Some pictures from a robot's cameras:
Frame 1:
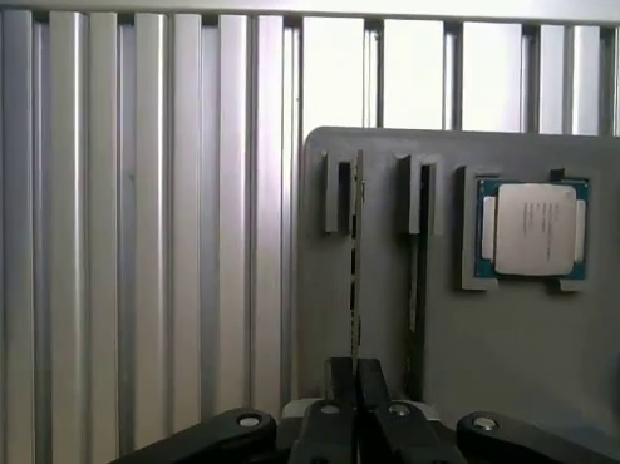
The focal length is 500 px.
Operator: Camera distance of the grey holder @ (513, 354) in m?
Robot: Approximately 0.238m
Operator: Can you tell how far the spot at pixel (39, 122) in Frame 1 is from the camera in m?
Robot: Approximately 0.239m
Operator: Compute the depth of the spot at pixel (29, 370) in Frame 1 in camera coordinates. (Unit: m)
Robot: Approximately 0.237m
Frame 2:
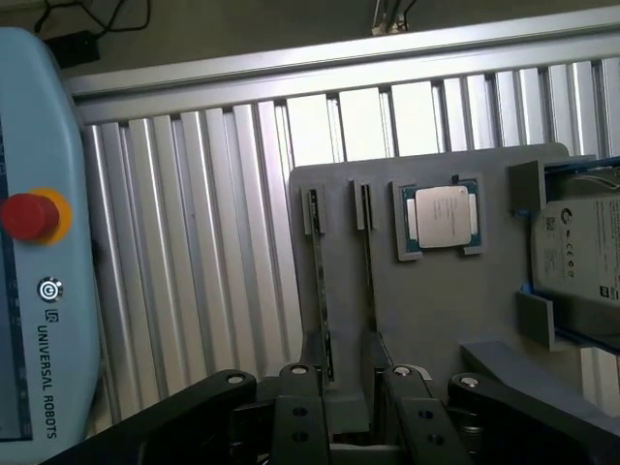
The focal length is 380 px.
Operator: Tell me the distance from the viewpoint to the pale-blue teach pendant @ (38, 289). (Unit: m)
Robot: Approximately 0.259m
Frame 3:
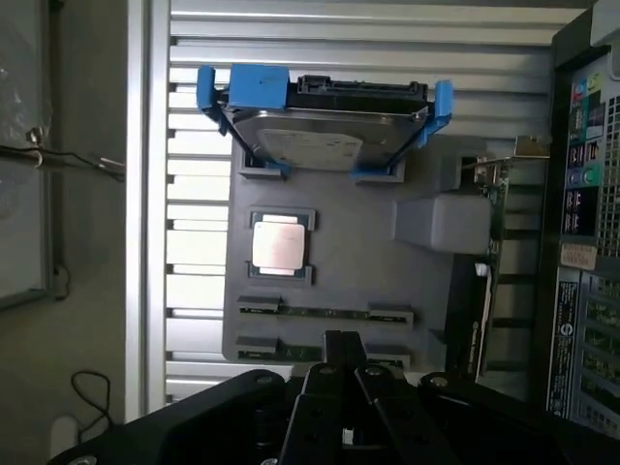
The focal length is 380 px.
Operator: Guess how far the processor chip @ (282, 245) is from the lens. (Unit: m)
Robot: Approximately 0.318m
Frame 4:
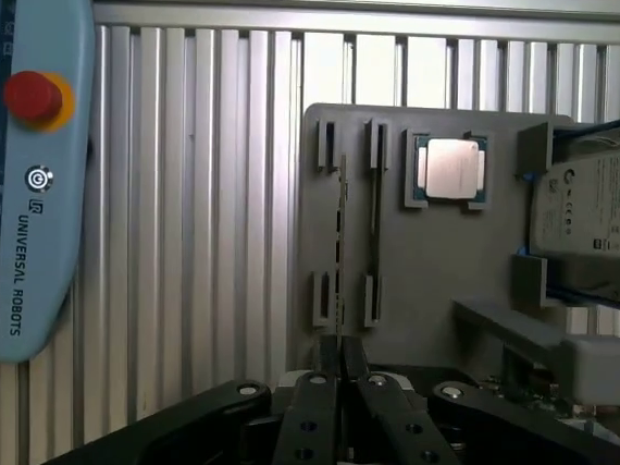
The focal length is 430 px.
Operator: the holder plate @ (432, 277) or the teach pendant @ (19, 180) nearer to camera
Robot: The teach pendant
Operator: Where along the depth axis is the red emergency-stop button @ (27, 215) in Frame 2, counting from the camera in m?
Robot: Approximately 0.238m
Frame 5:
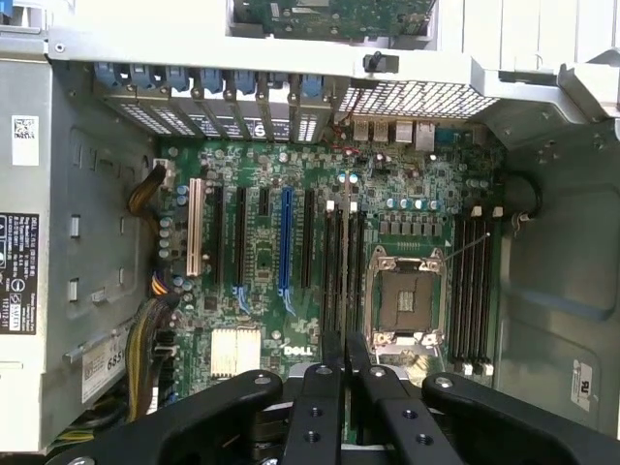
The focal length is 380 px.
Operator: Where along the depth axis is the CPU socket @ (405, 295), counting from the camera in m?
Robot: Approximately 0.364m
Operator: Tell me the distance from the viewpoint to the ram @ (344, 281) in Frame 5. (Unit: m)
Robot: Approximately 0.356m
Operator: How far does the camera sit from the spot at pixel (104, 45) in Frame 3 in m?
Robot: Approximately 1.149m
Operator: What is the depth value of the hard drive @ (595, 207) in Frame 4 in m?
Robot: Approximately 0.257m
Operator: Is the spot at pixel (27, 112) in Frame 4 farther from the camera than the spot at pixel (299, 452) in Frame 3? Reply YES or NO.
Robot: YES
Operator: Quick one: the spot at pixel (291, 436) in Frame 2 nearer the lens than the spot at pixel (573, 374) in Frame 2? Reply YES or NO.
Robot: YES
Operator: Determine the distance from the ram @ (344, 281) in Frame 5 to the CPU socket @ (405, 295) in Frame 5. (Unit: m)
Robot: Approximately 0.061m
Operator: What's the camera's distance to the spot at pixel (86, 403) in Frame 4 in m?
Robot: Approximately 0.314m
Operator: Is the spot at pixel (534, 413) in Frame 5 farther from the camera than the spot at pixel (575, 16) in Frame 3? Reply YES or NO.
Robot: NO
